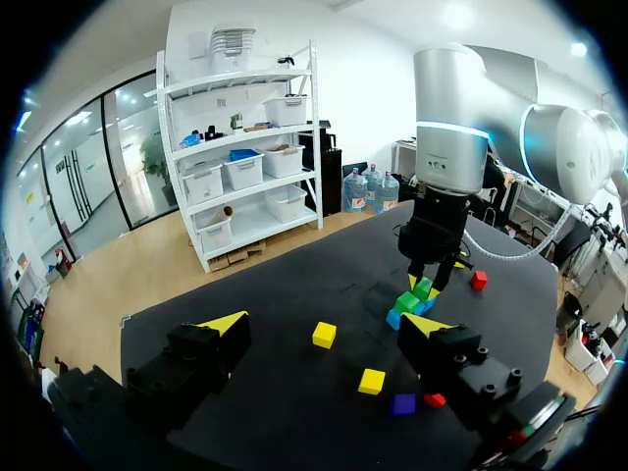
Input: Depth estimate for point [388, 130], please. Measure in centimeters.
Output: 243.1
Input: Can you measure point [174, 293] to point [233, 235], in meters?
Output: 0.720
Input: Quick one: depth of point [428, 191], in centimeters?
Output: 24.1
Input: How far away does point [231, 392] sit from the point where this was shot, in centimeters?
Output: 23.1
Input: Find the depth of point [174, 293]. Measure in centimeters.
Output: 131.1
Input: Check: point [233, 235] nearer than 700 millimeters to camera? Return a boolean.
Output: False
